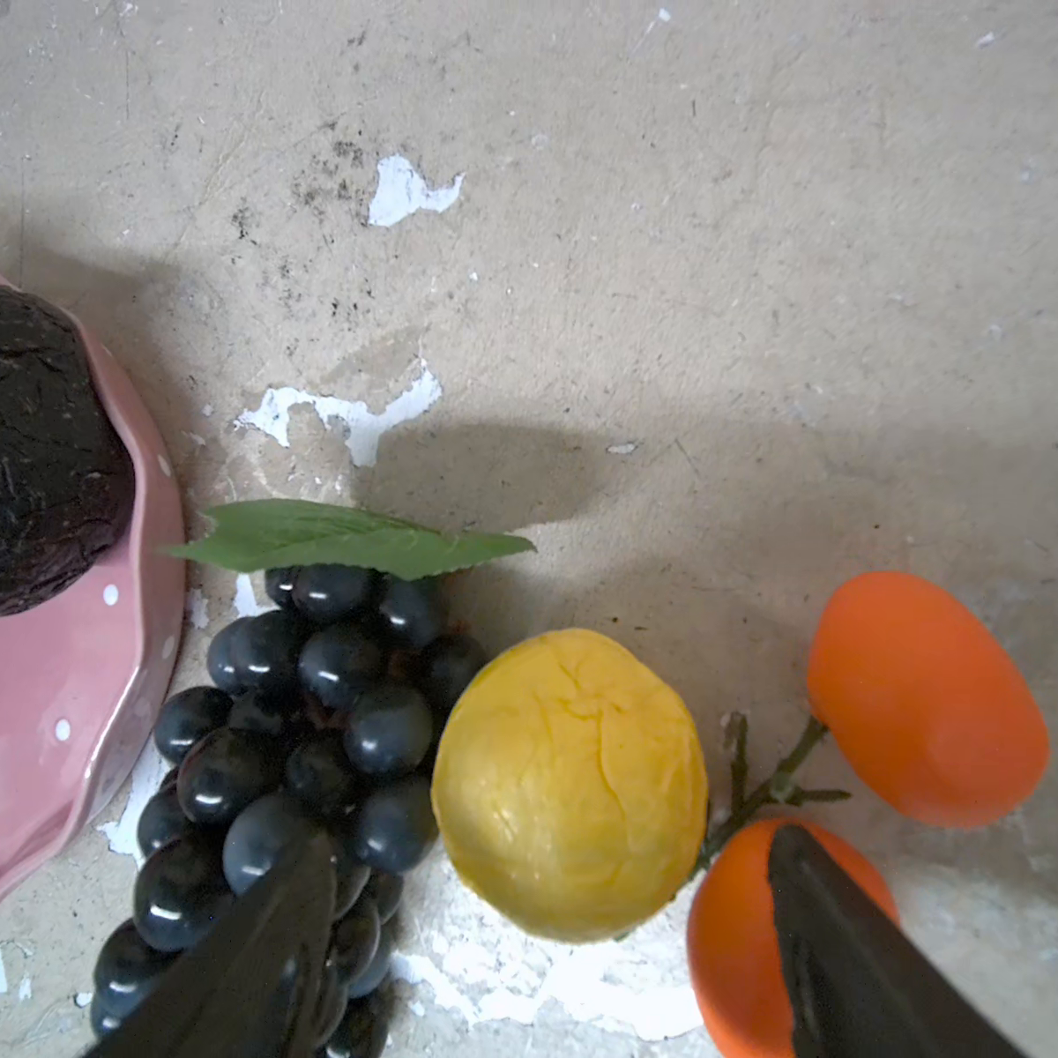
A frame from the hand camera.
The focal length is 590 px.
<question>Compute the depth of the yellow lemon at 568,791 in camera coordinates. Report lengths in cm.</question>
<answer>10.4</answer>
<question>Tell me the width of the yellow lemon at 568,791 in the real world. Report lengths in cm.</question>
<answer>5.1</answer>
